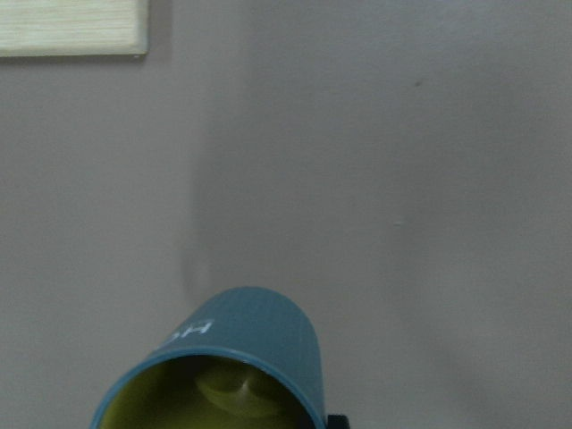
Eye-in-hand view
pixel (91,92) compared to pixel (450,31), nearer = pixel (450,31)
Euclidean distance pixel (264,21) to pixel (450,31) = 12.6 centimetres
depth of pixel (193,124) = 31.2 centimetres
nearer item, pixel (37,168) vs pixel (264,21) = pixel (264,21)
pixel (559,102) camera distance = 25.8 centimetres
pixel (374,412) camera range = 29.6 centimetres
